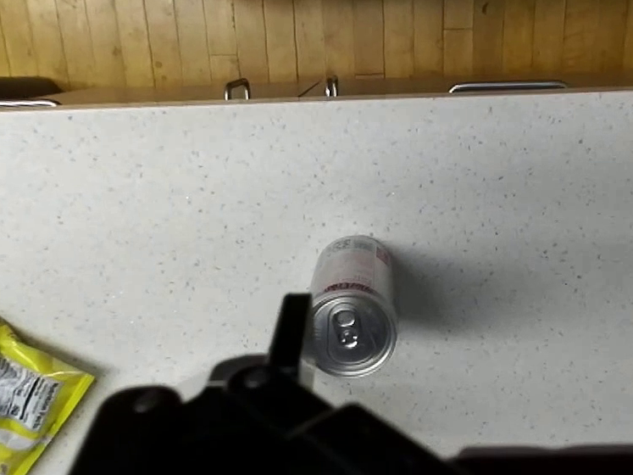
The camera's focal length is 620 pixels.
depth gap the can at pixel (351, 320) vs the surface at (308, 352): 8.2in
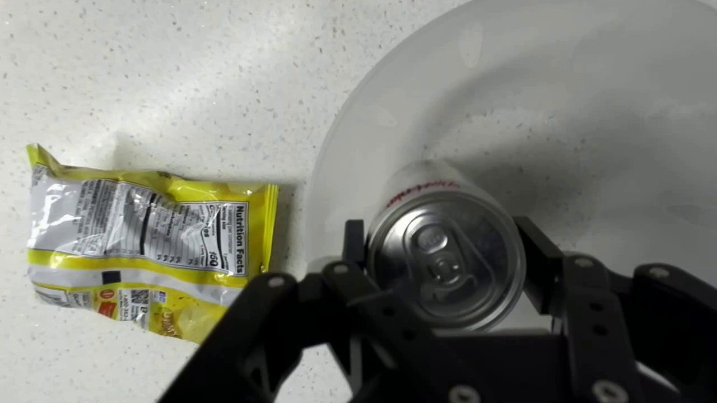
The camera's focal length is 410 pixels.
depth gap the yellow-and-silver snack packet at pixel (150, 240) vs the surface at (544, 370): 5.9in
